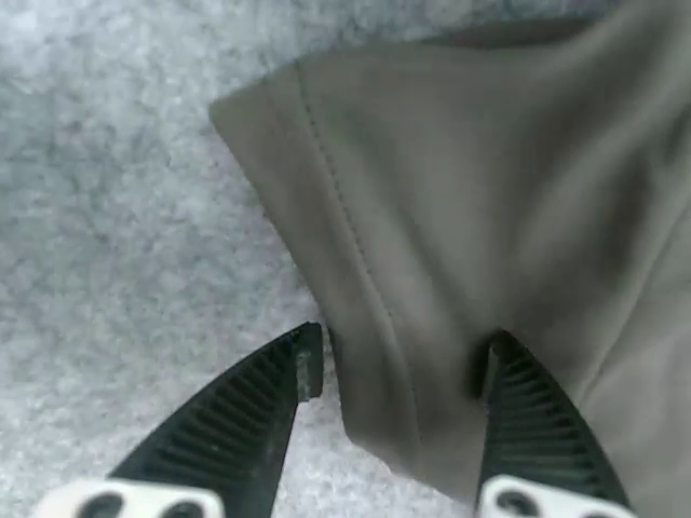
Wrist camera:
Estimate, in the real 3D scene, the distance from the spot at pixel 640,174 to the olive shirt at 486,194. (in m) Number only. 0.03
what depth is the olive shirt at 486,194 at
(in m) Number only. 0.11
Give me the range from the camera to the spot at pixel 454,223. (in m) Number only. 0.11
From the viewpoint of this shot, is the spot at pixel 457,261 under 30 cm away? Yes
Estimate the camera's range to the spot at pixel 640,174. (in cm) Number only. 11
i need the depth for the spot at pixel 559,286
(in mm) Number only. 119
